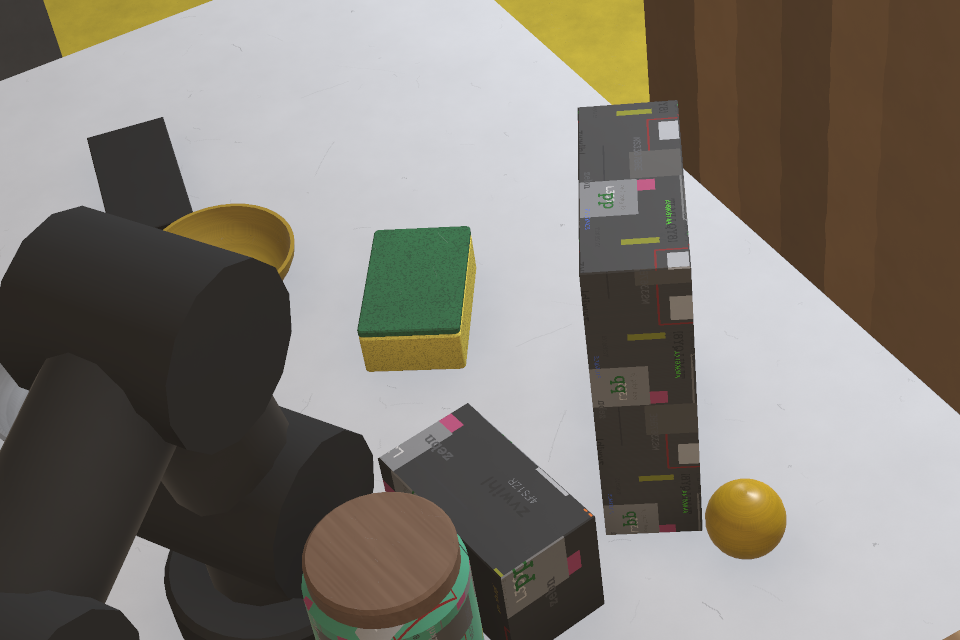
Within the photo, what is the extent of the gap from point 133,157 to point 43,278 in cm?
54.1

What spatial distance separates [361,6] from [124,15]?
1709 mm

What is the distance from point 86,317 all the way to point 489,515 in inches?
10.56

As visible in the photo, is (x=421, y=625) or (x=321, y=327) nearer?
(x=421, y=625)

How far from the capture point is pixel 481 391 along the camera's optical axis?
114.0 cm

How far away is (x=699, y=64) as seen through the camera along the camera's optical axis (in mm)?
1761

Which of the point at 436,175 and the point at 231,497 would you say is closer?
the point at 231,497

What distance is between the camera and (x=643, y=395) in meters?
0.953

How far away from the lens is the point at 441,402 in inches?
44.78

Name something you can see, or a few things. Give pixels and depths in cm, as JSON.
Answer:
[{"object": "box", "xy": [505, 525], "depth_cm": 94.8}]

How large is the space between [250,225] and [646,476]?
1.360 ft

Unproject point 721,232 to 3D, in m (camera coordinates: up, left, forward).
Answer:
(0.063, -0.175, 1.230)

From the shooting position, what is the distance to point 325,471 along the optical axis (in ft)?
3.063

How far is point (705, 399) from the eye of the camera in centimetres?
111.1

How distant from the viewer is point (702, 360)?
113.7 cm

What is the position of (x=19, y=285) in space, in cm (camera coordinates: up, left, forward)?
(1.7, 22.2, 82.0)

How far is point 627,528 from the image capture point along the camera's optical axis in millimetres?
1032

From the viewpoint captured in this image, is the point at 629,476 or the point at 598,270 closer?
the point at 598,270
